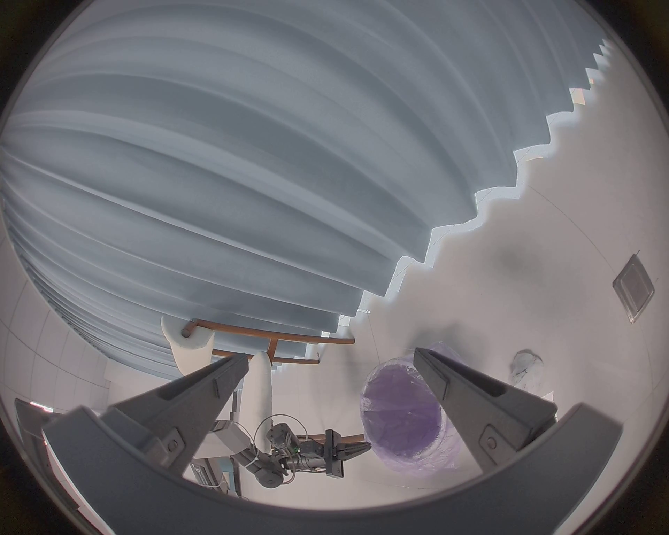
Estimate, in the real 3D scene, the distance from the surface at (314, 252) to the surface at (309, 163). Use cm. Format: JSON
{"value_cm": 25.3}
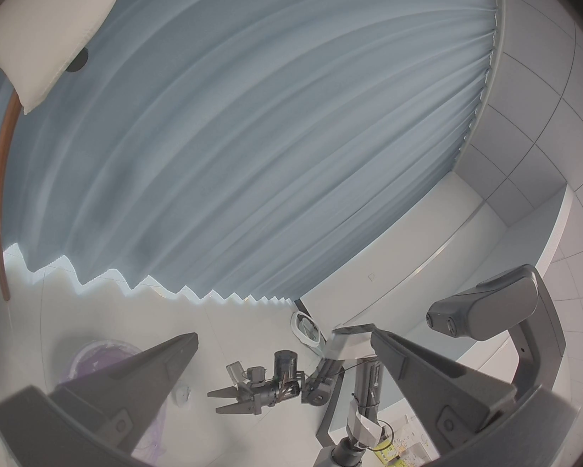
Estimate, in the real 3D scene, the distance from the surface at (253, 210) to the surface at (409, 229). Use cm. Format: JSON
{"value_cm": 198.1}
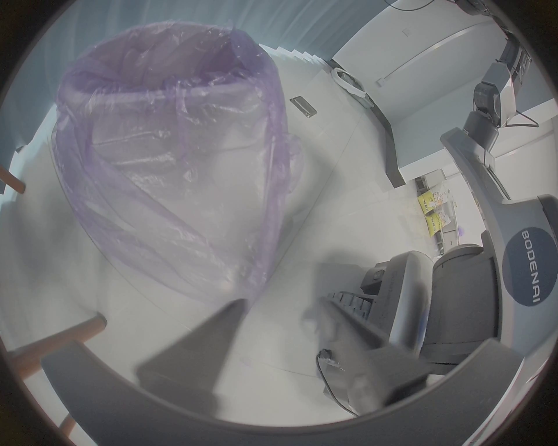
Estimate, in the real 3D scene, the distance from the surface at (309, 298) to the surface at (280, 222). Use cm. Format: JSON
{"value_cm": 19.1}
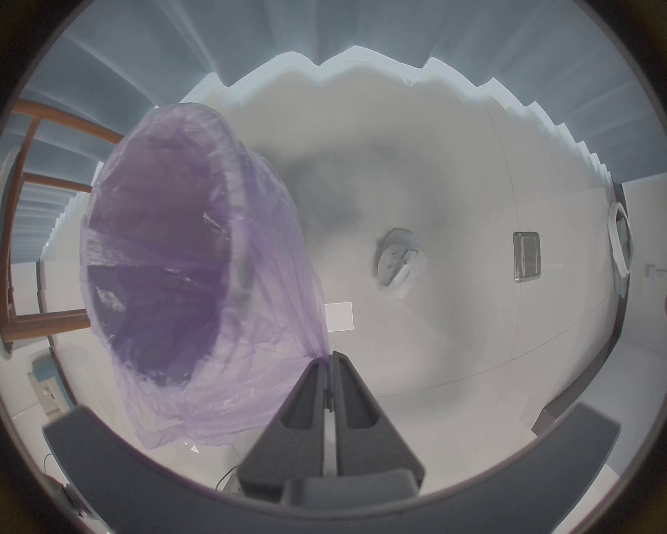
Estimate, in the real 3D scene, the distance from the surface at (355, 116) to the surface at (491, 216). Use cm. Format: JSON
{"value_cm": 34.5}
